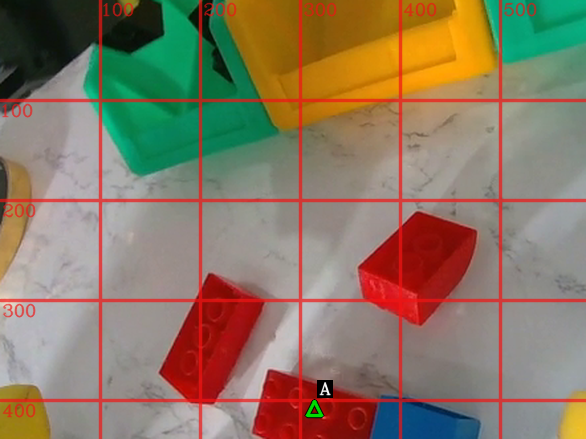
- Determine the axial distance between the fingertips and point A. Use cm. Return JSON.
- {"value_cm": 10.7}
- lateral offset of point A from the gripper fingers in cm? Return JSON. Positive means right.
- {"right_cm": 0.5}
